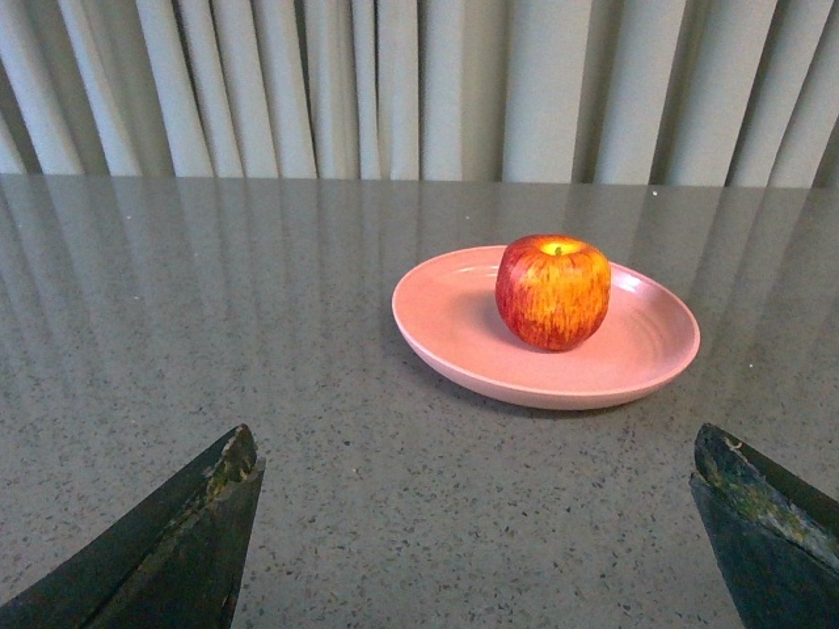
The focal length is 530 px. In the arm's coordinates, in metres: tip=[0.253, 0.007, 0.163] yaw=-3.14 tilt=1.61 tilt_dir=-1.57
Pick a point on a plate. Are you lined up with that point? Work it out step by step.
Plate: pixel (446, 321)
Going straight down, the gripper lands: below the image
Error right in the image ≈ 0.013 m
Error up in the image ≈ 0.245 m
Image right, in the arm's axes = (cos(yaw), sin(yaw)) = (cos(-3.14), sin(-3.14)) = (-1.000, -0.002)
Image up, in the arm's axes = (-sin(yaw), cos(yaw)) = (0.002, -1.000)
Move = error right × image right + error up × image up = 0.013 × (-1.000, -0.002) + 0.245 × (0.002, -1.000) = (-0.013, -0.245) m
New position = tip + move = (0.253, 0.007) + (-0.013, -0.245) = (0.240, -0.238) m
Distance to move = √((-0.013)² + (-0.245)²) = 0.245 m
Lined up (within 0.02 m)? 0.245 ≥ 0.02, so no
